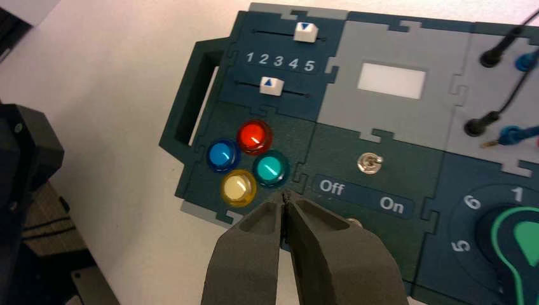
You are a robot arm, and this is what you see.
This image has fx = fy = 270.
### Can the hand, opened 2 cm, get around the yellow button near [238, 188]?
no

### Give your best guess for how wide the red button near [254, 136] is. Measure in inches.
1.2 in

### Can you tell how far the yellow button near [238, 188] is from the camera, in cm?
23.2 cm

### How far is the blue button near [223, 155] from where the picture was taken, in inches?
9.5 in

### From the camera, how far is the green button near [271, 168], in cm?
22.7 cm

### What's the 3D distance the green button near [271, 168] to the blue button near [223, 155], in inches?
1.8 in

